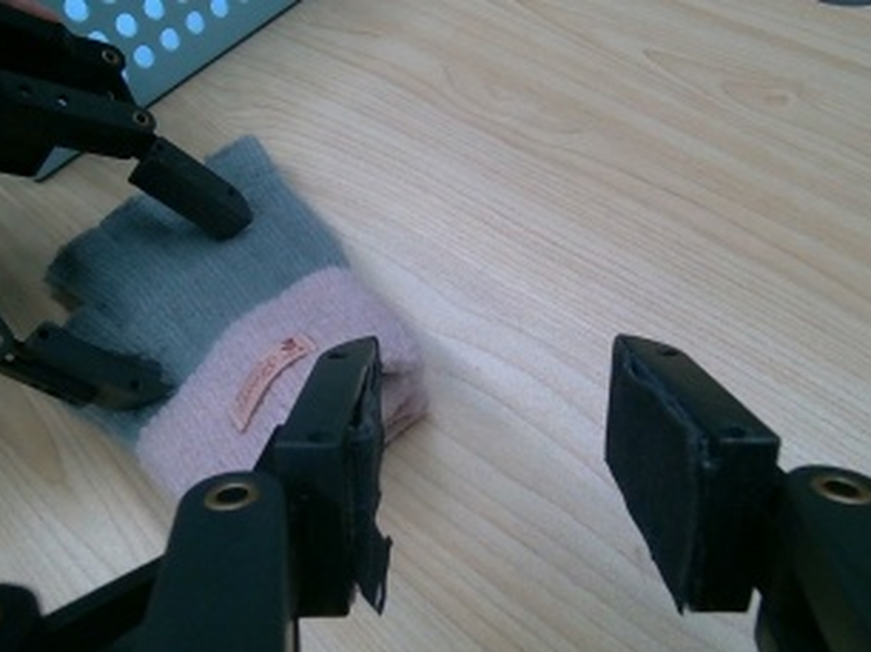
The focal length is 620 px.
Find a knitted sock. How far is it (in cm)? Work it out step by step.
Position in the image: (231, 294)
Edges: (112, 429), (342, 257)
Span in pixels = √((342 - 112)² + (429 - 257)²) = 287 px
Physical span ≈ 9.8 cm
Depth = focal length × physical span / span in pixels = 620 × 9.8 / 287 = 21.2 cm
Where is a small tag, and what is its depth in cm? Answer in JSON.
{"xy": [294, 348], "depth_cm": 18.1}
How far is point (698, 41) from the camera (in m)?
0.29
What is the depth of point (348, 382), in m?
0.09
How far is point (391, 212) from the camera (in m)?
0.25
